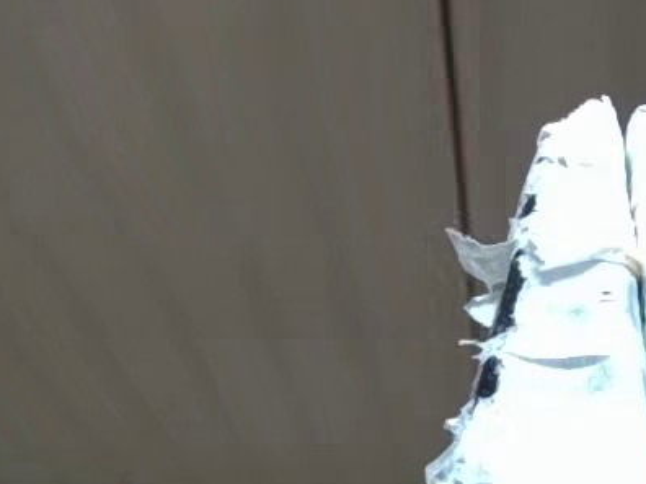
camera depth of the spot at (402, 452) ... 64.4 cm
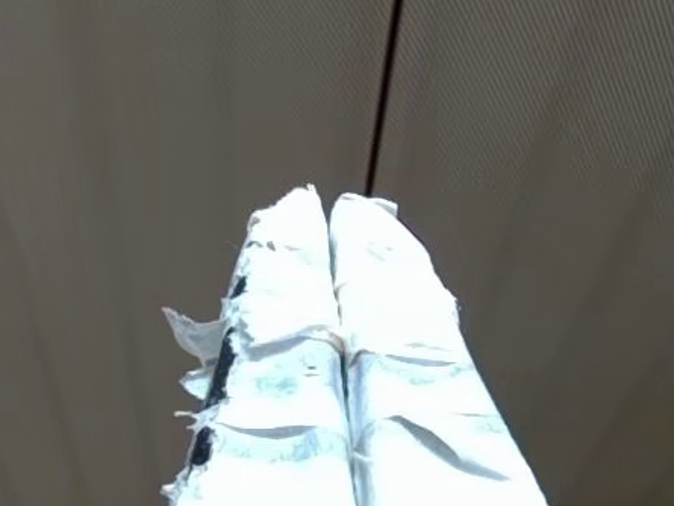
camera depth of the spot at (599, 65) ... 33.4 cm
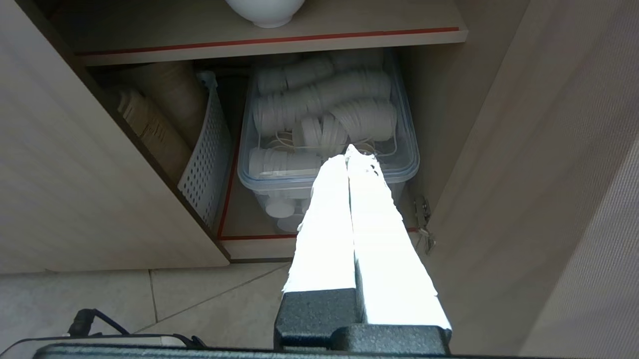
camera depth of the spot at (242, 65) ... 76.1 cm
